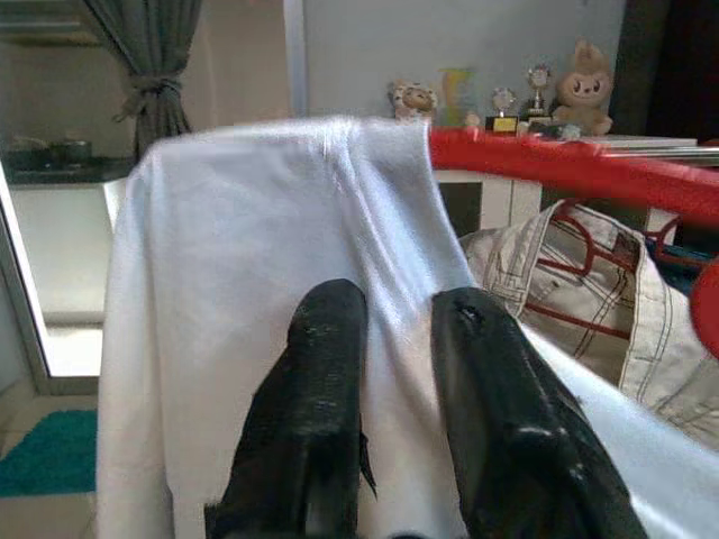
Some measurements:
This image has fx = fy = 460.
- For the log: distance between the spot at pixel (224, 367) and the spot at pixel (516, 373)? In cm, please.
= 8.2
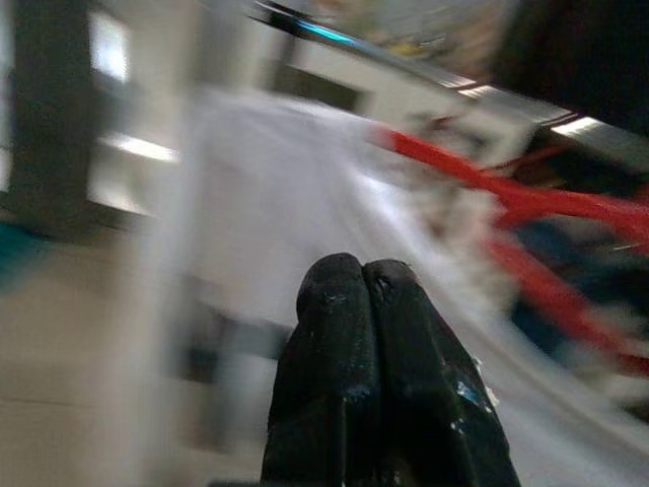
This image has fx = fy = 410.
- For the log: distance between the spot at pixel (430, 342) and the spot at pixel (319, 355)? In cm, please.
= 1.7
